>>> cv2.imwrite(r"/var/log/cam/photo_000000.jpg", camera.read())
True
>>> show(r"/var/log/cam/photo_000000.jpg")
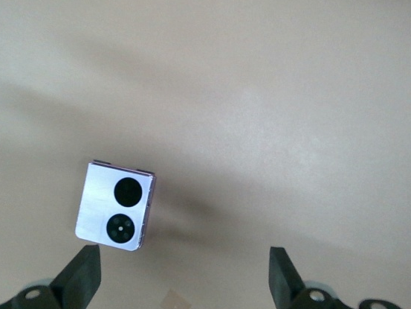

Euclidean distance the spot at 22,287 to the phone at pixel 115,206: 15.5 cm.
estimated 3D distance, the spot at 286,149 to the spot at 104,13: 26.4 cm.
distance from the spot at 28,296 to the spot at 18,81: 31.8 cm.
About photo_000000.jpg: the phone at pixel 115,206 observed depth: 31.4 cm.
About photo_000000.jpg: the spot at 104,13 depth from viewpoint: 33.5 cm.
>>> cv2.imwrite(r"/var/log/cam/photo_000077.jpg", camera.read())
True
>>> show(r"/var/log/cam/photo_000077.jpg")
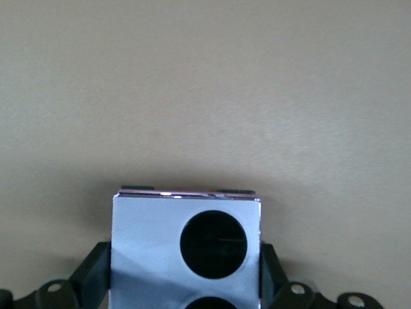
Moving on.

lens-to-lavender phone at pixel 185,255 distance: 14.3 cm.
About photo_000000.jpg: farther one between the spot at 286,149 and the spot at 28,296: The spot at 286,149.
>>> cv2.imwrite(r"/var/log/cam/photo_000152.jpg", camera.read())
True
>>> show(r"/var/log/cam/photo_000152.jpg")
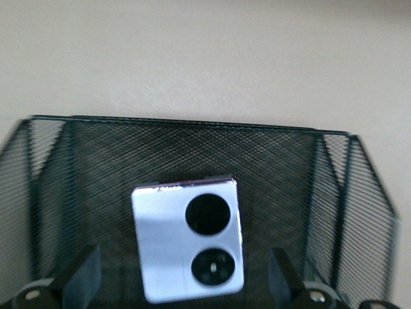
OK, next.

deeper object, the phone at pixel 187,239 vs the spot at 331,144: The spot at 331,144.
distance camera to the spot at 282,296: 12.2 cm.
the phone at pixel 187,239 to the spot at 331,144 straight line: 15.2 cm.
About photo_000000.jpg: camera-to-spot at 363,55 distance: 31.0 cm.
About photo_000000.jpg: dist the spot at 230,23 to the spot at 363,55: 15.0 cm.
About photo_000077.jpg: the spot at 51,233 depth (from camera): 16.6 cm.
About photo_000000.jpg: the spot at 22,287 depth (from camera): 33.8 cm.
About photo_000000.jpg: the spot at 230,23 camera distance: 32.2 cm.
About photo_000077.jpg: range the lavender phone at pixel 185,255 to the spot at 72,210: 7.3 cm.
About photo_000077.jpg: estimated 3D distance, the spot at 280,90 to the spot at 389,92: 6.0 cm.
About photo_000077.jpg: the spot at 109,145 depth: 16.7 cm.
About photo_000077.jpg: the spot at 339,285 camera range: 15.3 cm.
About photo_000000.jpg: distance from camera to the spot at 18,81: 34.2 cm.
